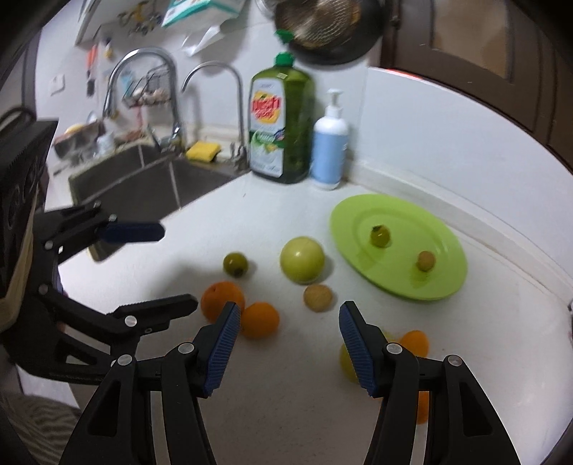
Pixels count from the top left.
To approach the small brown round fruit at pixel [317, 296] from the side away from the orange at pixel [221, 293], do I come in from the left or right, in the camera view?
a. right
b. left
a
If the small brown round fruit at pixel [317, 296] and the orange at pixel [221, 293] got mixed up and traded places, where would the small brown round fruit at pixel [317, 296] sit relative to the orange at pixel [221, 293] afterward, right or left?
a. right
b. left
b
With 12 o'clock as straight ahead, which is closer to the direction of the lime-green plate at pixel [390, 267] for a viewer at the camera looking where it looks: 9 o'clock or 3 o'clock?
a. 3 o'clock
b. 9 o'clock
a
